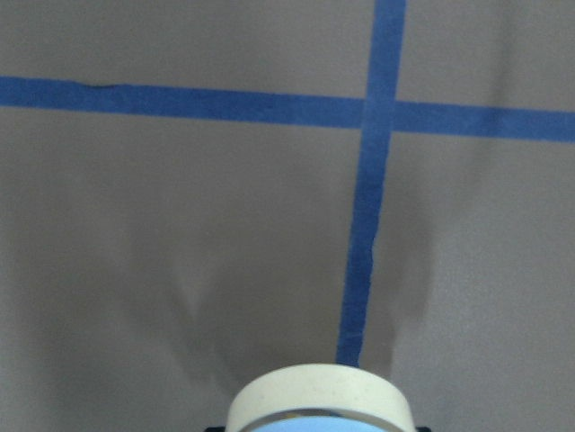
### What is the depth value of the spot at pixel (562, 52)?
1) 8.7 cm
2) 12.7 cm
2

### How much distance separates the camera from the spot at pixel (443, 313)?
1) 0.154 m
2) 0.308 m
1

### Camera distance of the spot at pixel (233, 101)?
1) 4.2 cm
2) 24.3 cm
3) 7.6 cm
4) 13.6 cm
4

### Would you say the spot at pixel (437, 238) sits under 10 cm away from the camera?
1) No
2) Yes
1

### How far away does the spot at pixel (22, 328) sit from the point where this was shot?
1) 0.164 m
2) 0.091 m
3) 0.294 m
1

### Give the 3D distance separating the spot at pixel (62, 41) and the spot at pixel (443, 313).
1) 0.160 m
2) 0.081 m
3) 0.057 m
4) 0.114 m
1

